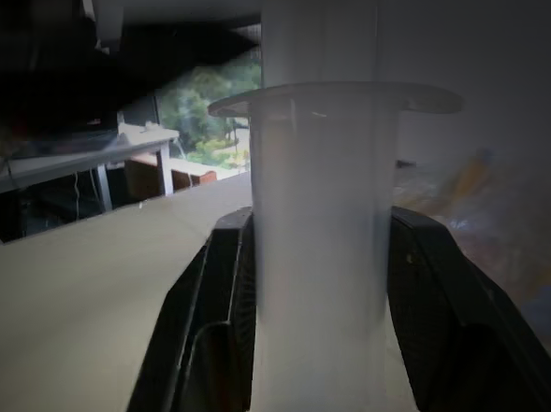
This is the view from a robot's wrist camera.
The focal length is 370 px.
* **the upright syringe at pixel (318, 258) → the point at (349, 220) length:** 1 centimetre
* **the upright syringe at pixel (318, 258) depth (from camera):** 8 centimetres
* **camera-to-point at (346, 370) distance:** 9 centimetres
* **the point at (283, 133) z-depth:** 8 centimetres
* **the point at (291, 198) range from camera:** 8 centimetres
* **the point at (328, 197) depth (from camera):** 8 centimetres
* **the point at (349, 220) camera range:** 8 centimetres
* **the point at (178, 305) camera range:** 6 centimetres
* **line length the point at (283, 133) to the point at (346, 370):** 6 centimetres
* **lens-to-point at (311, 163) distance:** 8 centimetres
